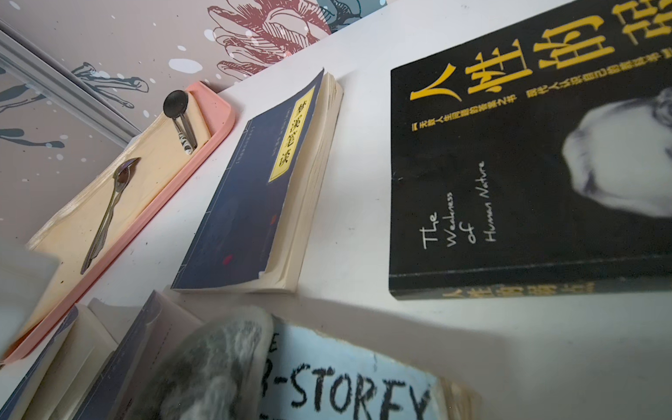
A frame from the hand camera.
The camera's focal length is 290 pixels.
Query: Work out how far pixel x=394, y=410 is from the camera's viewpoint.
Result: Approximately 8.8 centimeters
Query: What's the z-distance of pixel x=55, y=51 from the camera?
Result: Approximately 54.2 centimeters
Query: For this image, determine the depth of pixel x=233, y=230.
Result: Approximately 21.2 centimeters
